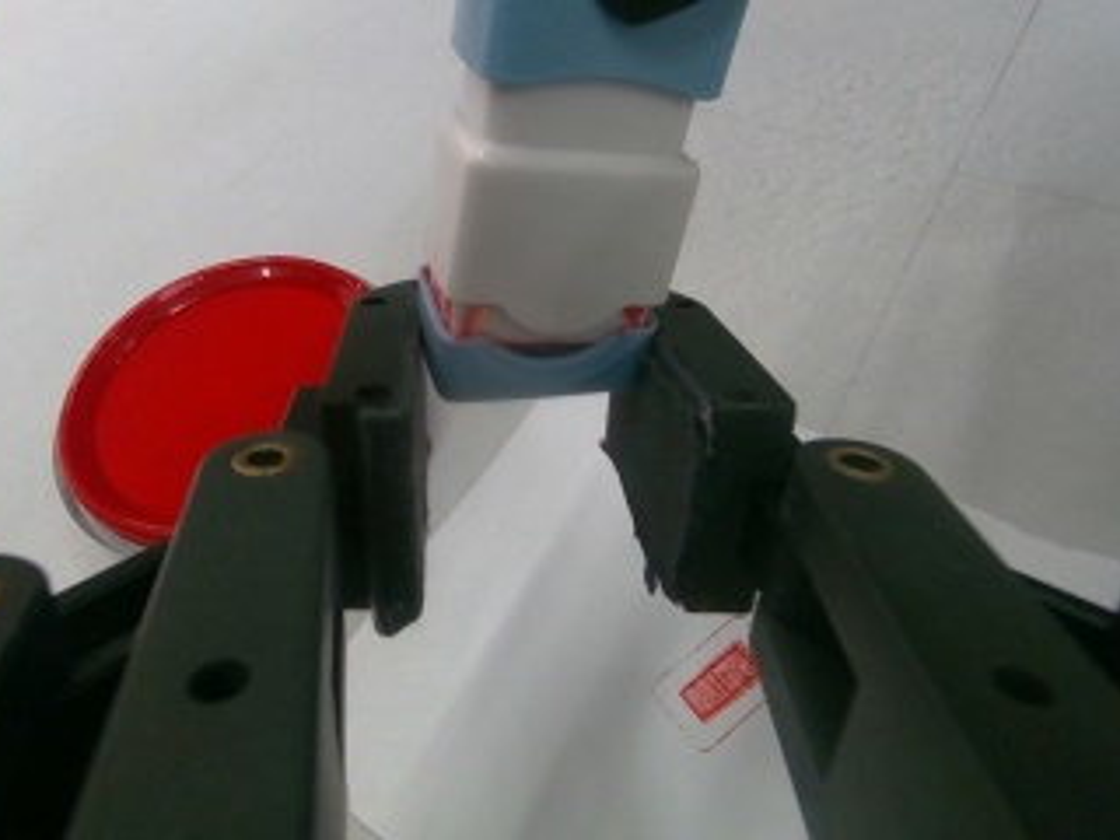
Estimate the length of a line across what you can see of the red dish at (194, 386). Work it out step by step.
True size ≈ 7.6 cm
Edge pixels: (66, 506), (309, 259)
Size in pixels = sqrt((309 - 66)^2 + (506 - 259)^2) = 346 px
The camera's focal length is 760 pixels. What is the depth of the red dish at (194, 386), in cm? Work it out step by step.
Depth = focal length * true size / size in pixels = 760 * 7.6 / 346 = 16.7 cm
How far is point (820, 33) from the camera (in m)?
0.23
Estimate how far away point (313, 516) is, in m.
0.07
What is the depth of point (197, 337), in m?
0.18
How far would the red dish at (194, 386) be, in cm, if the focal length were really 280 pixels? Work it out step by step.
Depth = focal length * true size / size in pixels = 280 * 7.6 / 346 = 6.2 cm
